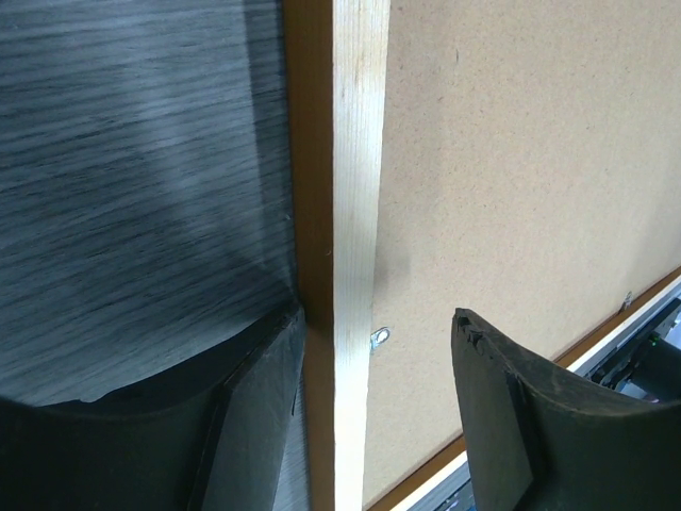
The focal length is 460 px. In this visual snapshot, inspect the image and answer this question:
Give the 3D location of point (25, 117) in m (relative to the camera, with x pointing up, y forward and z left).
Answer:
(0.025, 0.088, 0.057)

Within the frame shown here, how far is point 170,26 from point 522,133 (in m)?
0.127

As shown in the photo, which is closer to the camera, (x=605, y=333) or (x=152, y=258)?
(x=152, y=258)

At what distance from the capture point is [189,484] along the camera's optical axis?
69 mm

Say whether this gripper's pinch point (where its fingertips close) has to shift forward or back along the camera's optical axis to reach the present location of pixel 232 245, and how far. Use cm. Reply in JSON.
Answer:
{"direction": "back", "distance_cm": 2.2}

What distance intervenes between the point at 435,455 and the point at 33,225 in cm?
23.2

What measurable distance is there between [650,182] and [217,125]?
27.6 cm

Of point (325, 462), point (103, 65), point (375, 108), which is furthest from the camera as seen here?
point (325, 462)

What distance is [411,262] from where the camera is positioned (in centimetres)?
16.3

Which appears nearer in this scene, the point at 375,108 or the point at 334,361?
the point at 375,108

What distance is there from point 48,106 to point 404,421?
0.185m

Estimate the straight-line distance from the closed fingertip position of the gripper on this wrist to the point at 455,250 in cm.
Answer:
4.9

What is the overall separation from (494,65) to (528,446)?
11.9cm

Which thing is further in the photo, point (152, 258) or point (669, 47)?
point (669, 47)

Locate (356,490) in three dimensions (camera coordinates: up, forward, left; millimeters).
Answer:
(-104, 204, -8)

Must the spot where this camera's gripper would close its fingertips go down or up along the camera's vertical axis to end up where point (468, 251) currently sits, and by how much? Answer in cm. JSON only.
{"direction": "up", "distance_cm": 2.0}

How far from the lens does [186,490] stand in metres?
0.069

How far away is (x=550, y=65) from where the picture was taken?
16.0cm

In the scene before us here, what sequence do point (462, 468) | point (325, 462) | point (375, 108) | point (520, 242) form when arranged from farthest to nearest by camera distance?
point (462, 468), point (520, 242), point (325, 462), point (375, 108)

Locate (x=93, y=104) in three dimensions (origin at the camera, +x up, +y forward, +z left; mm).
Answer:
(29, 93, 48)

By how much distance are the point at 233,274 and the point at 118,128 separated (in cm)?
4.9

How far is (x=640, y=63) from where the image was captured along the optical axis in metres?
0.198

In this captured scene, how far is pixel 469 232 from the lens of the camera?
0.581 feet

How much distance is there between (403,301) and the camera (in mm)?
171

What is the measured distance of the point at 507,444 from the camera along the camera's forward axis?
77 mm

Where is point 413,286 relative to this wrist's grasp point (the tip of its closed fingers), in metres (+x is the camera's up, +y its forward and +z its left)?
(0.007, 0.021, -0.018)

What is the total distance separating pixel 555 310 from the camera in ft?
0.890
